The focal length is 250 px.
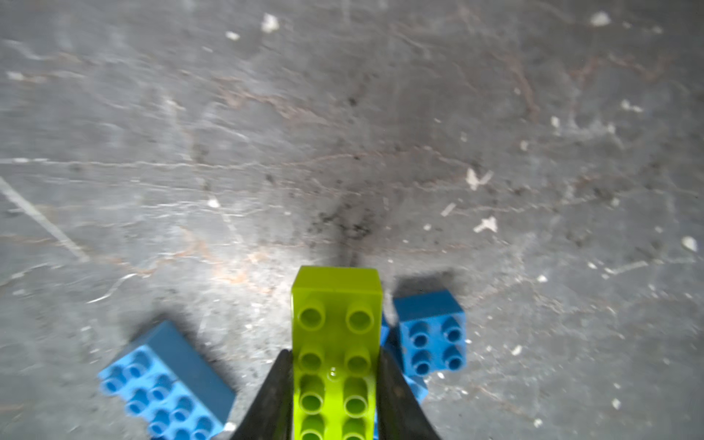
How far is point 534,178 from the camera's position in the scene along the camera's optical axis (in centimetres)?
12.1

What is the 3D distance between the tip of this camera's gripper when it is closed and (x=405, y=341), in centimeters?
4.3

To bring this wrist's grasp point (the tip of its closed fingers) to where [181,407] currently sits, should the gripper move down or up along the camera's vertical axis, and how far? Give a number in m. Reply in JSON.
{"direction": "down", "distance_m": 0.041}

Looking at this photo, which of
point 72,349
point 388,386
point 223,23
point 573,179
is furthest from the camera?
point 72,349

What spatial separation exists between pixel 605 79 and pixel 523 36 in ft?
0.142

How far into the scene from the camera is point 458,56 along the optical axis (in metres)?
0.106

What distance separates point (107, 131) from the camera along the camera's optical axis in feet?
0.366

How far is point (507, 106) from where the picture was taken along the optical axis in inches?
4.40

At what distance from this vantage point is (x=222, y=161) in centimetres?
11.6

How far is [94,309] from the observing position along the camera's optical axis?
0.449ft

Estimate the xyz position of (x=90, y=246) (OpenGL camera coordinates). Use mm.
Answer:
(-128, -12, -127)

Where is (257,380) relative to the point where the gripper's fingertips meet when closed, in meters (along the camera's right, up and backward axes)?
(-0.052, -0.041, -0.057)

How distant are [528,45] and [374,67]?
6.7cm

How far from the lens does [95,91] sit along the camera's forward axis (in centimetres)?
10.7

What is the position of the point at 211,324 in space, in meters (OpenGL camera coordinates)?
(-0.073, -0.055, -0.141)

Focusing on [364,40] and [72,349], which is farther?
[72,349]

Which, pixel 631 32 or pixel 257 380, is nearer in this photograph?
pixel 631 32

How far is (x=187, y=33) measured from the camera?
10.2 cm

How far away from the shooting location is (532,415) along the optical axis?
16.5 cm

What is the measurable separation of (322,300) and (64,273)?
0.488 feet

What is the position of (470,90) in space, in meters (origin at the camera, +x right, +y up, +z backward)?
(0.059, 0.054, -0.110)

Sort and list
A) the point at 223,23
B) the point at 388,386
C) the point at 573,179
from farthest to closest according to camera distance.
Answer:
the point at 573,179 > the point at 223,23 > the point at 388,386

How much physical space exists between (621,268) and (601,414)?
103mm

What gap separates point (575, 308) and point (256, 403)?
0.578ft

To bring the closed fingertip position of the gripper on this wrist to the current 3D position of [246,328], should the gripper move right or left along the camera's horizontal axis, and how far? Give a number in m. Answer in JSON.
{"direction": "left", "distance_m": 0.054}

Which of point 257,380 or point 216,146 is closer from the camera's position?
point 216,146

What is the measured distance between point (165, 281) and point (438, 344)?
0.147 m
